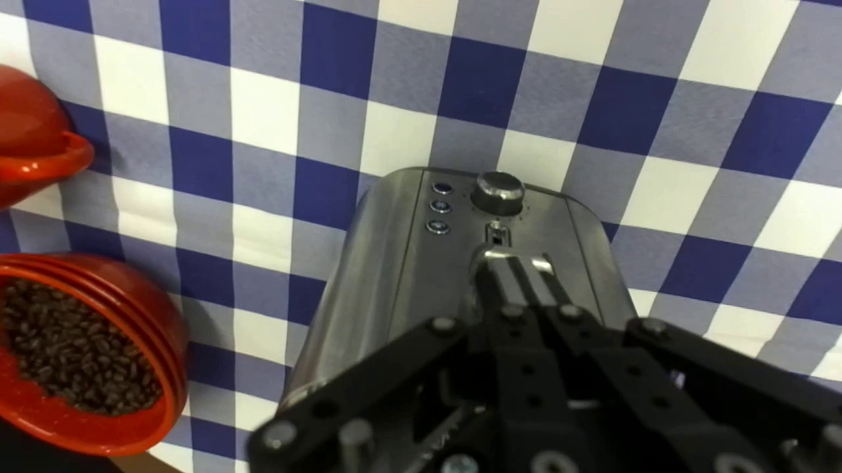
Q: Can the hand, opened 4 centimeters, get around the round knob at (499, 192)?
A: Yes.
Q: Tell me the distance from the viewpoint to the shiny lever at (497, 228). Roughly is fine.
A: It's 23 centimeters away.
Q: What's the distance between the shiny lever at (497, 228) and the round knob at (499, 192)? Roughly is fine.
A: They're about 2 centimeters apart.
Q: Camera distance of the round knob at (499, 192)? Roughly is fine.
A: 23 centimeters, roughly.
